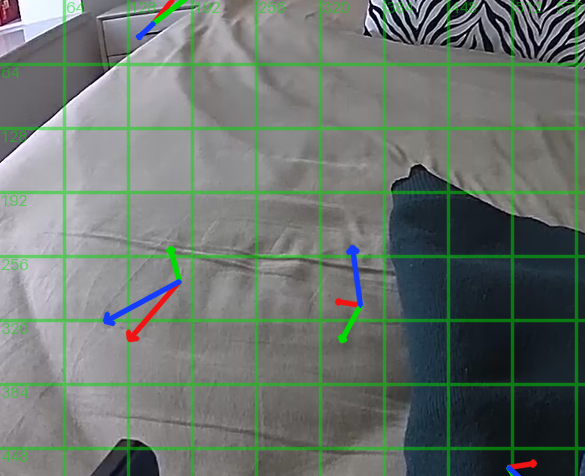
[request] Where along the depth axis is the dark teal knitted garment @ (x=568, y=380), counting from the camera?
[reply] 22.6 cm
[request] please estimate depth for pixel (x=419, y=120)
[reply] 57.1 cm
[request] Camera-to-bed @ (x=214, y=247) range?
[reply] 38.0 cm
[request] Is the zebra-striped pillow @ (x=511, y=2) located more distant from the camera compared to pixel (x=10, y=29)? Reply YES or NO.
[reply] NO
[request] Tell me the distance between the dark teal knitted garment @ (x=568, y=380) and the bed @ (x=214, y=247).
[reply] 25.8 cm
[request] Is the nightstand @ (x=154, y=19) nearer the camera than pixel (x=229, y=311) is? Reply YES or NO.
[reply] NO
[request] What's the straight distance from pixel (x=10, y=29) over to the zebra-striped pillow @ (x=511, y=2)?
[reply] 182.7 cm
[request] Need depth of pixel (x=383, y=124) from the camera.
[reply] 56.2 cm
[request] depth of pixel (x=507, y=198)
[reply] 44.0 cm
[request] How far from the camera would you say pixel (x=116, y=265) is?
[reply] 36.8 cm
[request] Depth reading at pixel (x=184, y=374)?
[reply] 28.5 cm
